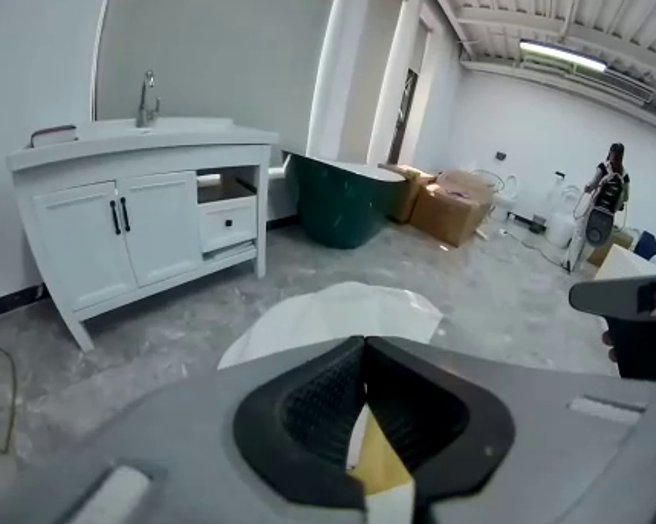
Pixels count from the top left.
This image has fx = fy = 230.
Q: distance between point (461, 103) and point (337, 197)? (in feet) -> 11.9 ft
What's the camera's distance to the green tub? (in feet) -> 4.4 ft
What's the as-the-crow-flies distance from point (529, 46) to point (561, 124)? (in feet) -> 5.0 ft
